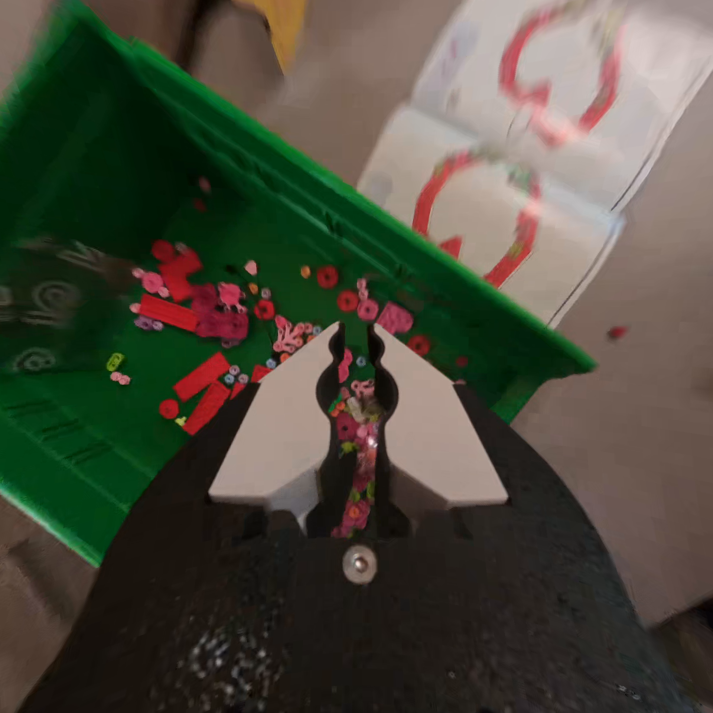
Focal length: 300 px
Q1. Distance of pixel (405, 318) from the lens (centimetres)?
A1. roughly 22.0 centimetres

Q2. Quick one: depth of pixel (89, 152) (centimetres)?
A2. roughly 16.6 centimetres

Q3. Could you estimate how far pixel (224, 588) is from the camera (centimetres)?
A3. roughly 4.7 centimetres

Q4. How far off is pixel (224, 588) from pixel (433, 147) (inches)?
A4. roughly 9.8 inches

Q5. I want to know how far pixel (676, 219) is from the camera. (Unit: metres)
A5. roughly 0.209 metres

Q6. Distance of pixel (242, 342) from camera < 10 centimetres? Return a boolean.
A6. false

